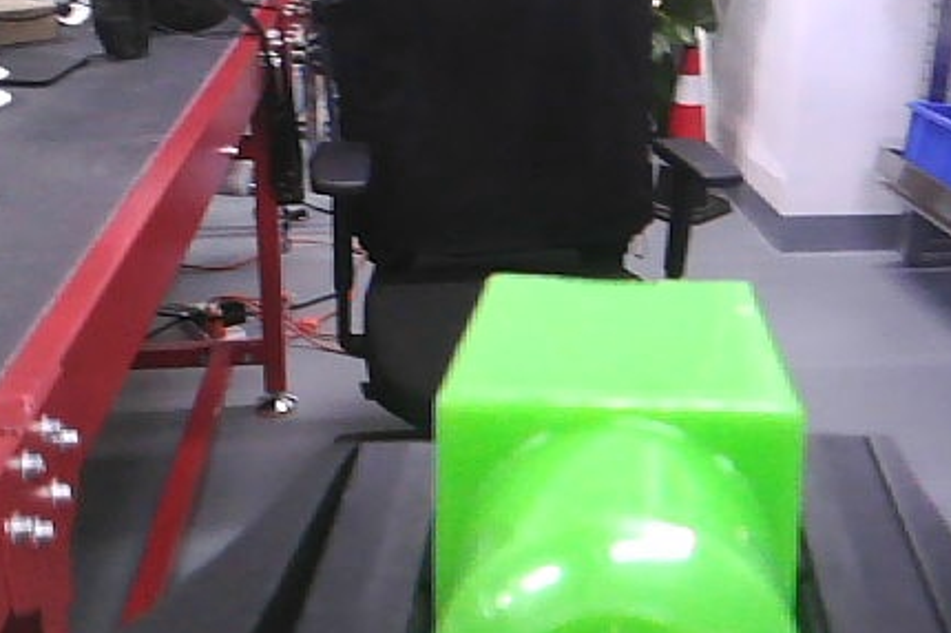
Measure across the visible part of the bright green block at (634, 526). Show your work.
Physical span ≈ 3.0 cm
Edges: (436, 526), (797, 526)
Apparent span = 797 - 436 = 361 px
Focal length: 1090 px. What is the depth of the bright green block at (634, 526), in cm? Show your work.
Depth = focal length * physical span / apparent span = 1090 * 3.0 / 361 = 9.1 cm
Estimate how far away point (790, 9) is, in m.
3.043
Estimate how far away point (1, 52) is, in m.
1.666
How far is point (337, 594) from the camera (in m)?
0.090
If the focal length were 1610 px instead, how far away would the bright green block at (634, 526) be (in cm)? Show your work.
Depth = focal length * physical span / apparent span = 1610 * 3.0 / 361 = 13.4 cm
